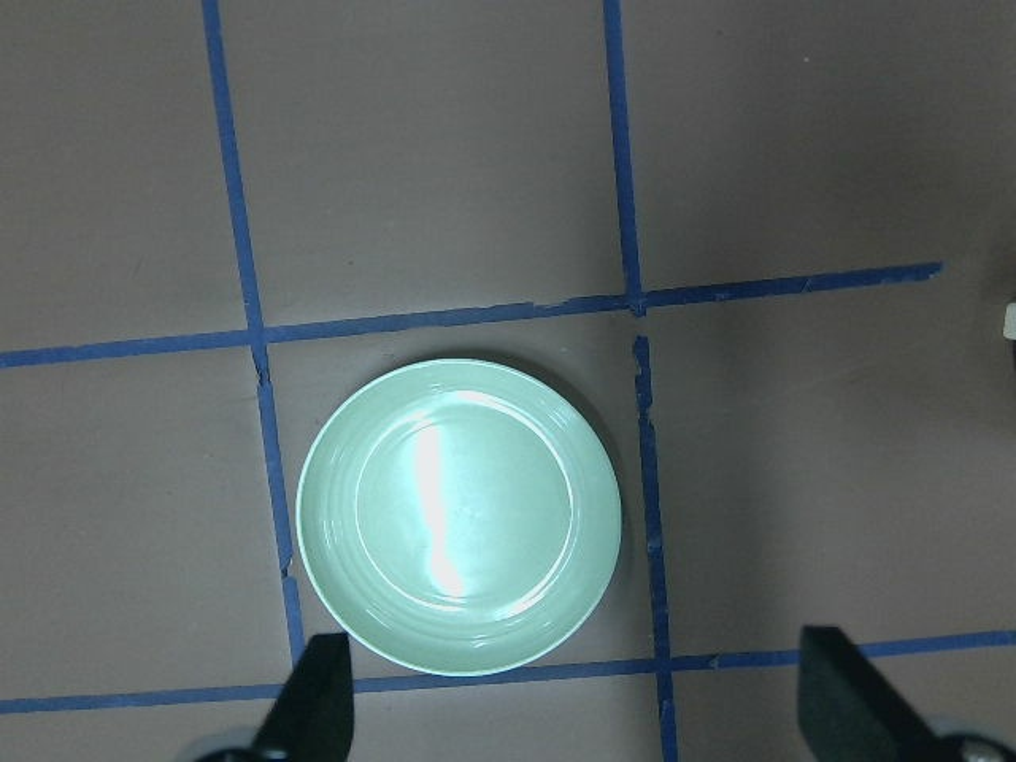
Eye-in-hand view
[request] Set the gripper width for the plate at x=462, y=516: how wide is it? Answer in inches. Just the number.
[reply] 8.2
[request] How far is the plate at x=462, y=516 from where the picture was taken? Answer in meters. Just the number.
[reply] 0.479
